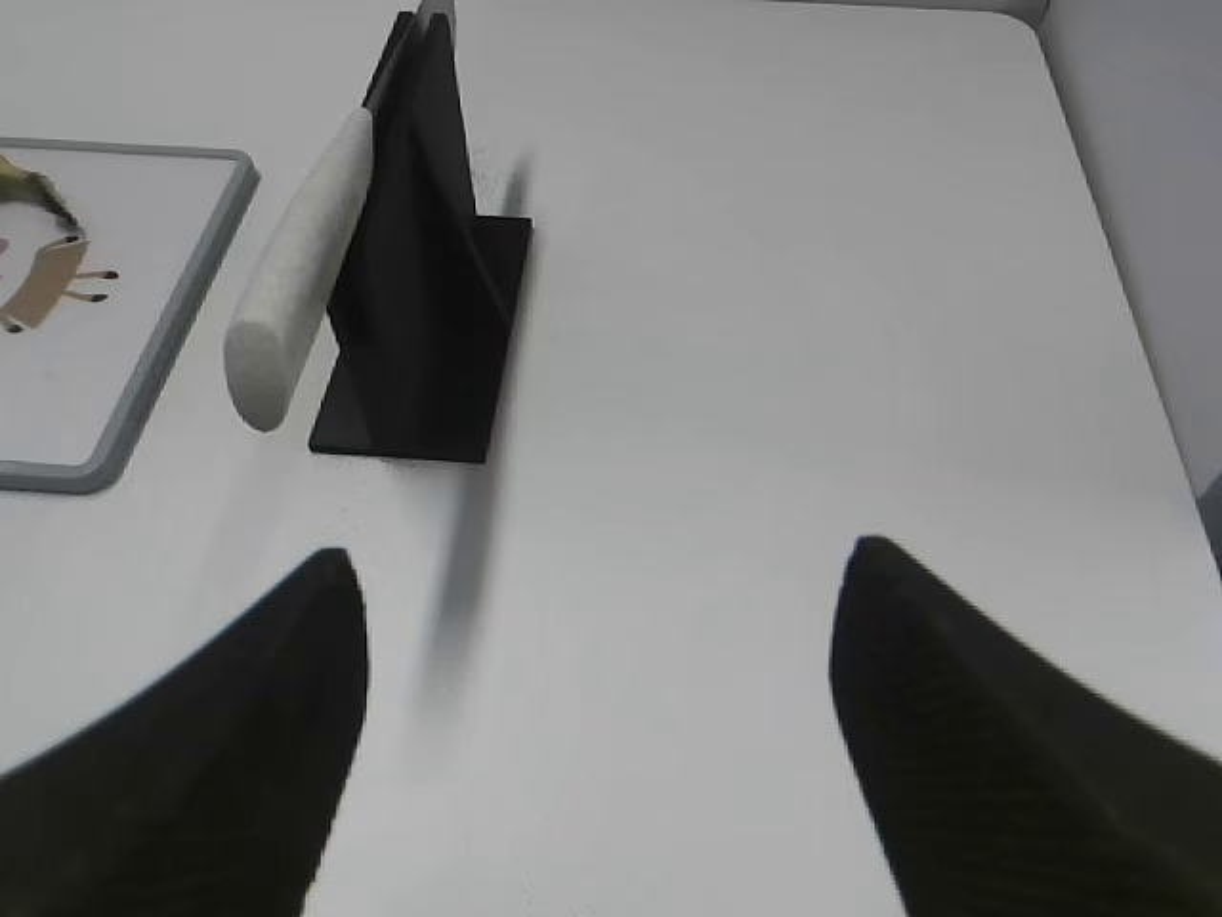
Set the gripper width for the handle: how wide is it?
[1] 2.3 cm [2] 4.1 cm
[1] 2.3 cm
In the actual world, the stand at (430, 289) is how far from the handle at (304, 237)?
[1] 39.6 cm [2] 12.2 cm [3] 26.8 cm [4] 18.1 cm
[2] 12.2 cm
